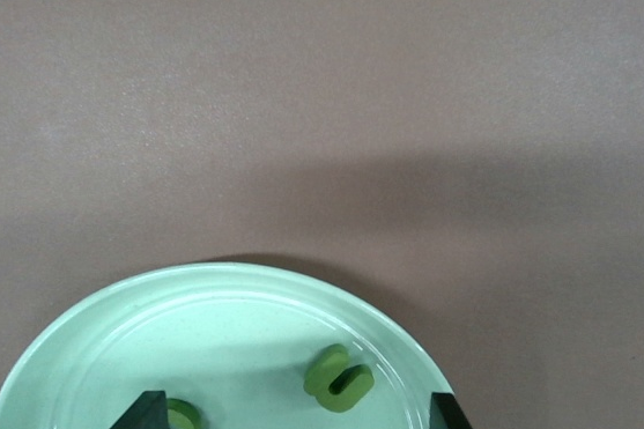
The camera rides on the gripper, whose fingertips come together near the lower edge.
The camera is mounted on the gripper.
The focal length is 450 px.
How far ahead of the fingertips is the green plate at x=226, y=335, measured along the gripper's pointing direction? (Unit: millimetres) Reply in plain English. Answer: The approach depth from the fingertips to the green plate at x=226, y=335 is about 29 mm.
Checking alignment with the green plate at x=226, y=335: does the arm go left or right? Reply in plain English. Answer: With the gripper as reference, the green plate at x=226, y=335 sits to the left.
on the wrist cam picture how far up or down is the green plate at x=226, y=335 from where the fingers aim
(Unit: millimetres) Reply in plain English. Answer: Seen from the wrist camera, the green plate at x=226, y=335 sits off the gripper axis vertically, at 22 mm up.
